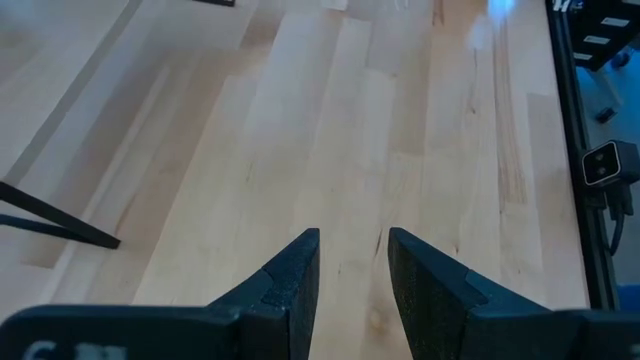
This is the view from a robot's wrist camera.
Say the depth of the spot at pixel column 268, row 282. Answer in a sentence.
It's about 6.7 cm away.

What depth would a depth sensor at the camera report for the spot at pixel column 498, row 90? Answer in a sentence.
That's 47.0 cm.

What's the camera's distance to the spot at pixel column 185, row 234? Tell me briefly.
Around 36.1 cm.

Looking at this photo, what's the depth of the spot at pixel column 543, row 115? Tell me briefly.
Somewhere near 45.5 cm.

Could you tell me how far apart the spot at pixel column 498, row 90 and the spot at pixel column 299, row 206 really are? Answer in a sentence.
I'd say 34.0 cm.

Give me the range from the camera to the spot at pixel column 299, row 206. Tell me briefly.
Depth: 38.1 cm.

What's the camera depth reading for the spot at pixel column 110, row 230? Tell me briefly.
Roughly 36.0 cm from the viewpoint.

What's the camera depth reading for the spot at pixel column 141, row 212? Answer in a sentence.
Its depth is about 37.0 cm.

